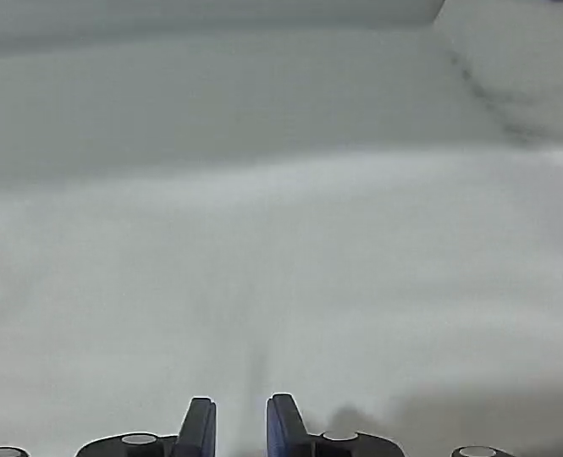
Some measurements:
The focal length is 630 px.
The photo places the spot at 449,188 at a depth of 407 mm.
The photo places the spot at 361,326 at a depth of 298 mm.
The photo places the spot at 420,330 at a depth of 296 mm.
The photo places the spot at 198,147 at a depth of 439 mm.
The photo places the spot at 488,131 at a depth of 490 mm.
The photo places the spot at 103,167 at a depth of 411 mm.
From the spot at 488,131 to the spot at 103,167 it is 297 mm.
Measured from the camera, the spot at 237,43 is 611 mm away.
